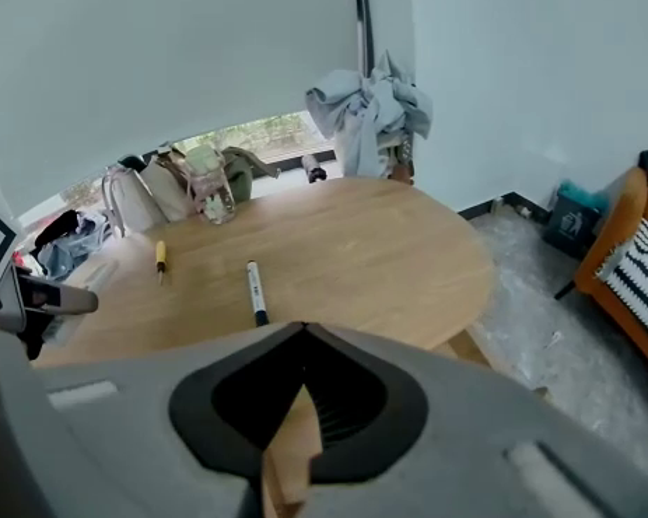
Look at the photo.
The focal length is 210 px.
- Estimate the distance that separates the point at (185,184) and the point at (237,321).
(A) 28.4 inches
(B) 17.9 inches
- B
- i need the depth for the point at (388,258)
(A) 8.2 inches
(B) 13.6 inches
- B
- Estimate the real-world distance between the point at (314,287) and the point at (388,258).
(A) 8.3 inches
(B) 21.7 inches
(C) 5.1 inches
(D) 13.4 inches
- C
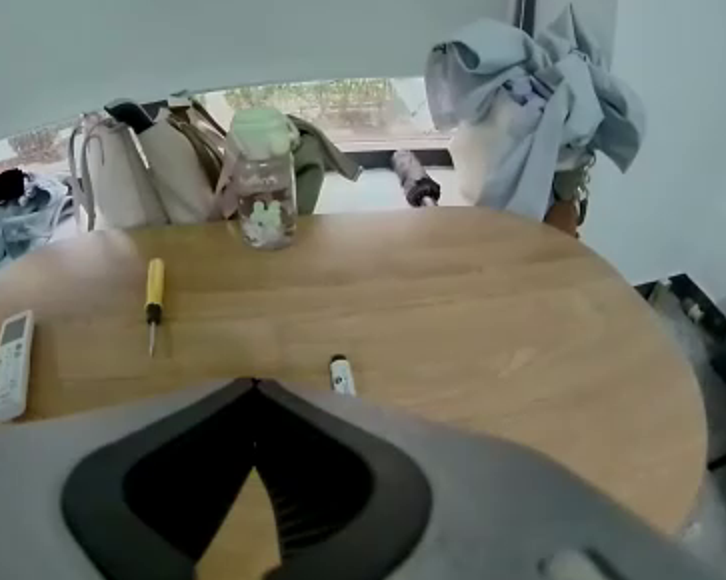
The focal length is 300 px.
- Estimate the distance that separates the point at (515,243) and the point at (31,201).
(A) 57.5 inches
(B) 38.2 inches
- B
- i need the depth for the point at (31,201)
(A) 67.0 inches
(B) 25.0 inches
(C) 15.3 inches
(D) 40.9 inches
- C
- Estimate the real-world distance between the point at (483,183) and the point at (457,285).
(A) 10.0 inches
(B) 15.6 inches
- A
